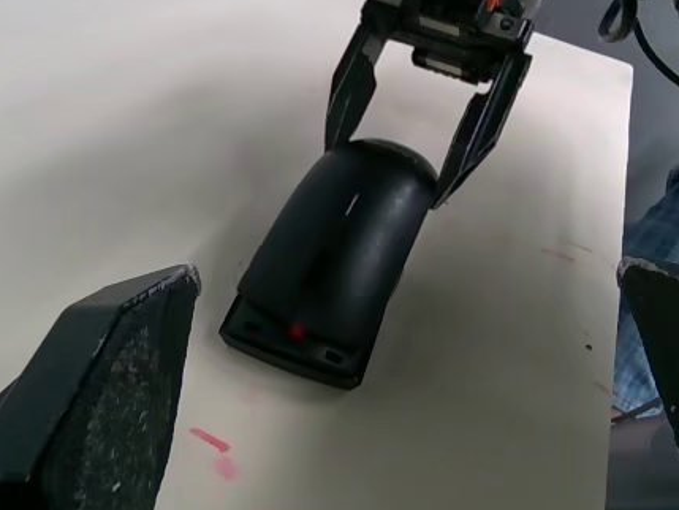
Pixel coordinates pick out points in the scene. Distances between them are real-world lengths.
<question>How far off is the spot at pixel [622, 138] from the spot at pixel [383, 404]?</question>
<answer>About 37.9 cm</answer>
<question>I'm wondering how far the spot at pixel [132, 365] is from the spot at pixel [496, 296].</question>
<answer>About 26.0 cm</answer>
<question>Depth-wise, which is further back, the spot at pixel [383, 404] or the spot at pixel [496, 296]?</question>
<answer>The spot at pixel [496, 296]</answer>
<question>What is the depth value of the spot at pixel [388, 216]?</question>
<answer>About 26.1 cm</answer>
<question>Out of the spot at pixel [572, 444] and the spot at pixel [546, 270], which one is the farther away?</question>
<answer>The spot at pixel [546, 270]</answer>
